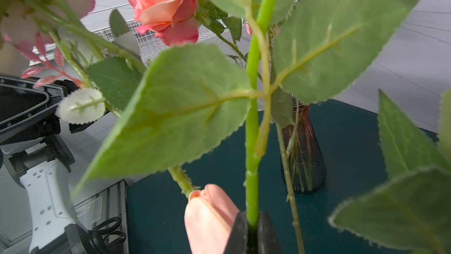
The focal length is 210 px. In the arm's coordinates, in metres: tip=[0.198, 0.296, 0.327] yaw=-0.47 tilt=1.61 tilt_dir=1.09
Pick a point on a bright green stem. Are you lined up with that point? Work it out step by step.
Bright green stem: at (252, 133)
Where the gripper would land if it went straight down: (248, 226)
Offset right in the image: about 0.011 m
Offset up in the image: about 0.005 m
Image right, in the arm's axes = (cos(yaw), sin(yaw)) = (cos(-0.47), sin(-0.47)) = (0.892, -0.453)
Image up, in the arm's axes = (-sin(yaw), cos(yaw)) = (0.453, 0.892)
Move = offset right * image right + offset up * image up = 0.011 * (0.892, -0.453) + 0.005 * (0.453, 0.892) = (0.012, -0.001) m
New position = tip + move = (0.198, 0.296) + (0.012, -0.001) = (0.210, 0.295) m
Length of the move = sqrt(0.012^2 + (-0.001)^2) = 0.012 m
Lined up (within 0.02 m)? 0.012 < 0.02, so yes
